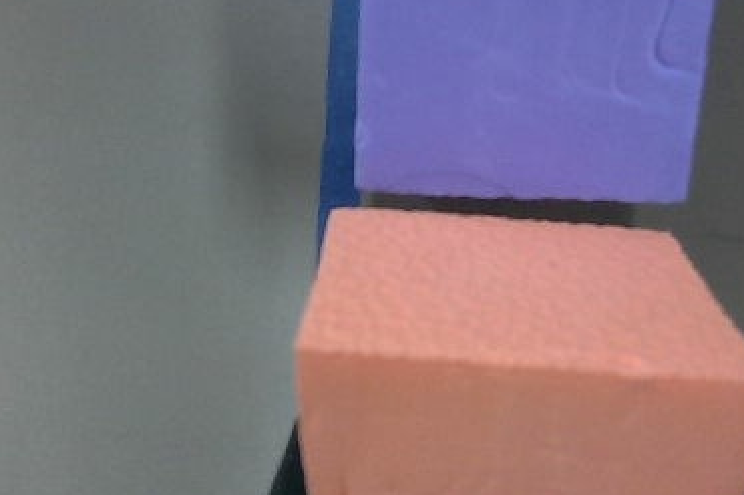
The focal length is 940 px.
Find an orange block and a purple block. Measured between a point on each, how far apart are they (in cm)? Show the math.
Orange block: pixel (527, 453), depth ≈ 11.7 cm
Purple block: pixel (535, 9), depth ≈ 15.5 cm
Offset in the image plane ≈ 6.4 cm
Depth offset = 15.5 - 11.7 = 3.8 cm
Total distance = √(offset in the image plane² + depth offset²) = √(6.4² + 3.8²) = 7.4 cm
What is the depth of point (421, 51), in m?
0.156
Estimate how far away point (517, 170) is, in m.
0.161
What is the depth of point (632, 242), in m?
0.150
